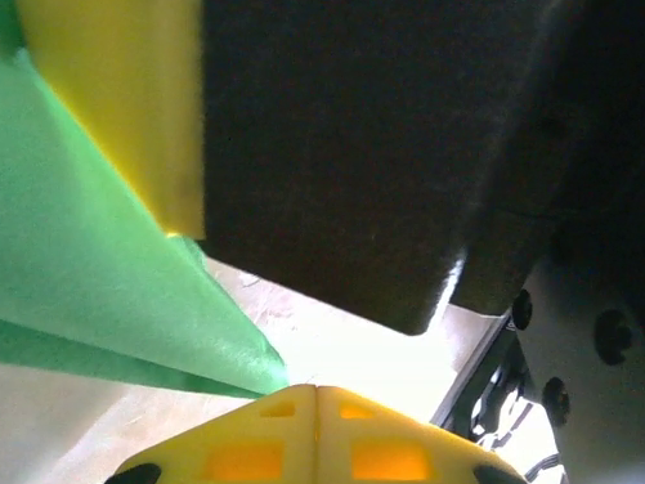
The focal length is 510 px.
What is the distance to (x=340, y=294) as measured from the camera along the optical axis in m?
0.068

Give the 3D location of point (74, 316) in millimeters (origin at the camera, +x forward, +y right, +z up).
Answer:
(83, -41, -12)

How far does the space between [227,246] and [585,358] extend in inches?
1.87

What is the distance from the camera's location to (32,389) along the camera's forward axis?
0.085m

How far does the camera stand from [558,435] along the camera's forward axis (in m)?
0.069

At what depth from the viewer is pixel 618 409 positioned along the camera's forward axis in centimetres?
5.9

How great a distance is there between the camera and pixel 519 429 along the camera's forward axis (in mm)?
386

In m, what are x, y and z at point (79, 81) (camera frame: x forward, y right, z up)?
(0.060, -0.030, 0.020)

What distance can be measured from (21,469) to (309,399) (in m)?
0.051

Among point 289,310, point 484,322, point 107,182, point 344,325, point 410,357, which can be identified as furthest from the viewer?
point 484,322

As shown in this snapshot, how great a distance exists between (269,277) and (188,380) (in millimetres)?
53

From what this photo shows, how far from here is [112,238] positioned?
8.5 centimetres

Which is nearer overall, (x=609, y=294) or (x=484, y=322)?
(x=609, y=294)

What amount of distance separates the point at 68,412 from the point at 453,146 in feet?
0.270

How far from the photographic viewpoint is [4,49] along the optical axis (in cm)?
6.6

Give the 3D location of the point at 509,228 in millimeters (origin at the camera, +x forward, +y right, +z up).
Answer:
(66, 24, 2)

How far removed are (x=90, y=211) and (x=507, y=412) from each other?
1.134 feet

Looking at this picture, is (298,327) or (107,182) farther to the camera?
(298,327)

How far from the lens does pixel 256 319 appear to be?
0.424 feet

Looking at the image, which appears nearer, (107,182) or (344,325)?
(107,182)

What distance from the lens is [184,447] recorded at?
0.069 metres

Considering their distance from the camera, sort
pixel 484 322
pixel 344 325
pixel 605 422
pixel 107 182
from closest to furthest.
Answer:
pixel 605 422 < pixel 107 182 < pixel 344 325 < pixel 484 322

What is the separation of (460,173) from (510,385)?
1.087 ft
